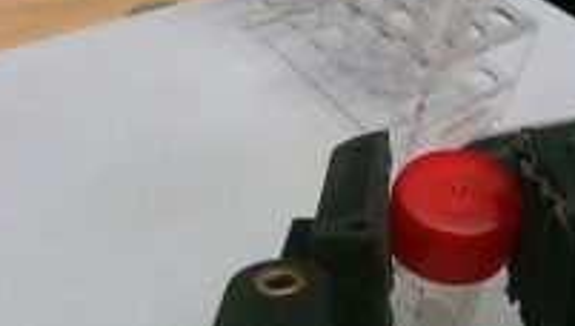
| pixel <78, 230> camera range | 11.3 in |
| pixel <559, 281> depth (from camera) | 2.9 in |
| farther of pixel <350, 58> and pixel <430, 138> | pixel <350, 58> |
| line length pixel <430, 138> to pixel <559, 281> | 9.8 in |
